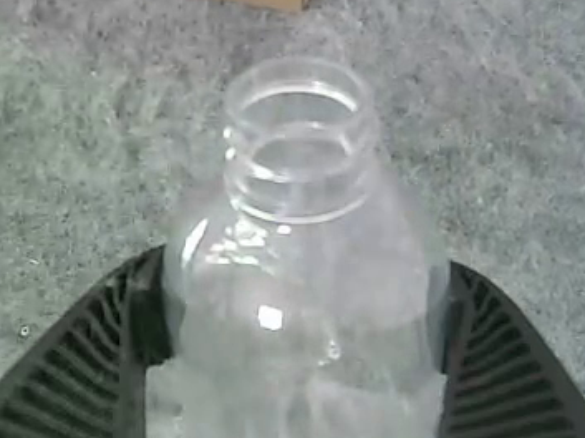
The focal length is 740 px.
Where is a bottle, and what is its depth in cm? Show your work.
Location: (309, 272)
Endpoints: (168, 306), (443, 306)
Apparent size = 443 − 168 = 275 px
Actual size ≈ 4.7 cm
Depth = focal length × actual size ÷ apparent size = 740 × 4.7 ÷ 275 = 12.6 cm
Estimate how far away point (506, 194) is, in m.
0.247
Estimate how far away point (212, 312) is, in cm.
12.8
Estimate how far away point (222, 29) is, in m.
0.251
